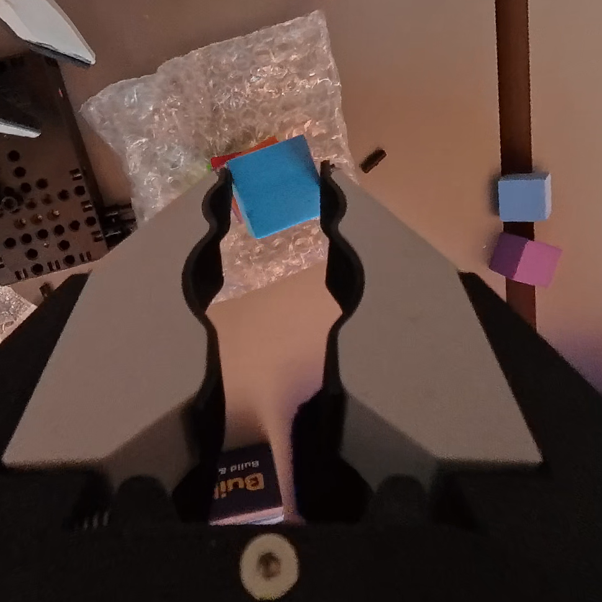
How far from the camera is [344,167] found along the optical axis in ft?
0.84

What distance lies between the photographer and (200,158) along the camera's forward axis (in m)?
0.24

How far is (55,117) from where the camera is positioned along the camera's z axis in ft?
0.72

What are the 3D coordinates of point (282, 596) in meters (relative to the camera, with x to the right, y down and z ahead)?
(-0.002, 0.027, 0.054)

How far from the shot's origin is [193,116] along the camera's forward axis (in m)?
0.23

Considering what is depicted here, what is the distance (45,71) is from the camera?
0.21 meters

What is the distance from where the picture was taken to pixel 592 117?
0.30 metres

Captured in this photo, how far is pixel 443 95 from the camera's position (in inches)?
10.92

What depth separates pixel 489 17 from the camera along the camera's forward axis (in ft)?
0.88

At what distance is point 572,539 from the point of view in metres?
0.06

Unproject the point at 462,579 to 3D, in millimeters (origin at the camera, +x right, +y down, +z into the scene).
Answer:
(15, 26, 55)
